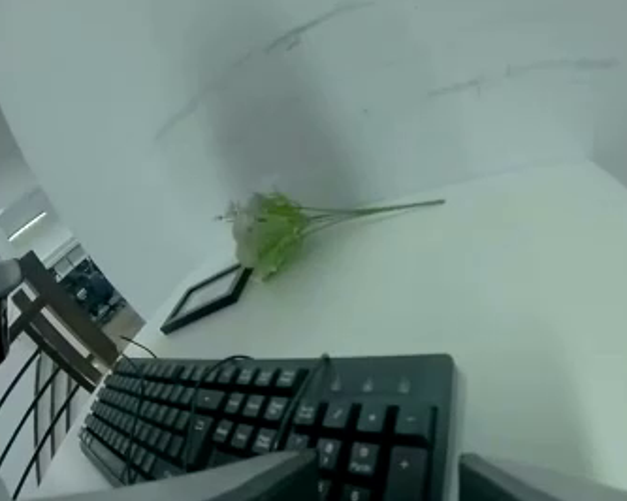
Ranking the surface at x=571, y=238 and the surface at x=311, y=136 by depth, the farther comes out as the surface at x=311, y=136.
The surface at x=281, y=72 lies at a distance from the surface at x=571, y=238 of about 45.2 cm.
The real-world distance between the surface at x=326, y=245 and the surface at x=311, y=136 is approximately 18.9 cm.
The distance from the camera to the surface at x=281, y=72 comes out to 43.5 cm.
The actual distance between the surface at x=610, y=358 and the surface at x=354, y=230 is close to 34.3 cm.
